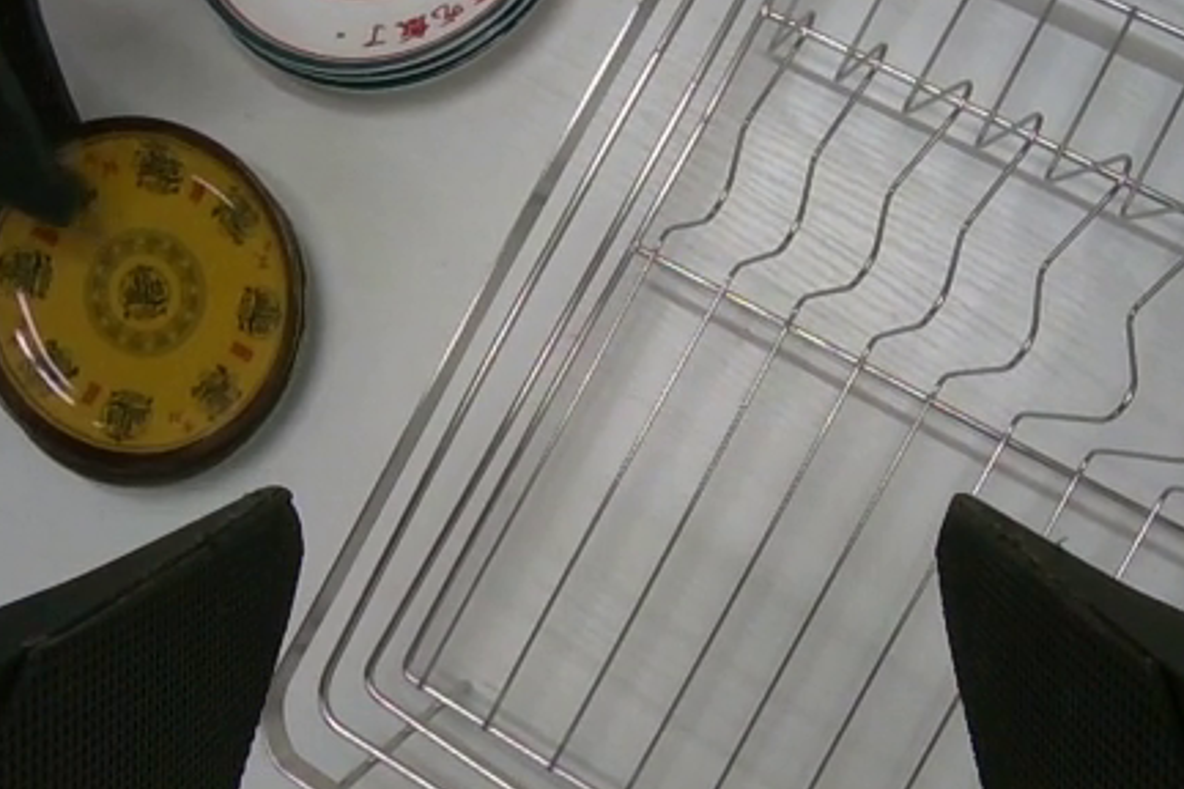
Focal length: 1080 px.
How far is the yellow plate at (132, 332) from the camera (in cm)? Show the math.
Actual size: about 14.8 cm
Edges: (8, 410), (271, 199)
Apparent size = sqrt((271 - 8)^2 + (410 - 199)^2) = 337 px
Distance = focal length * actual size / apparent size = 1080 * 14.8 / 337 = 47.4 cm
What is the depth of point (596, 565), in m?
0.44
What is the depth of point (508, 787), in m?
0.43
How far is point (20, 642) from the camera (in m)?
0.09
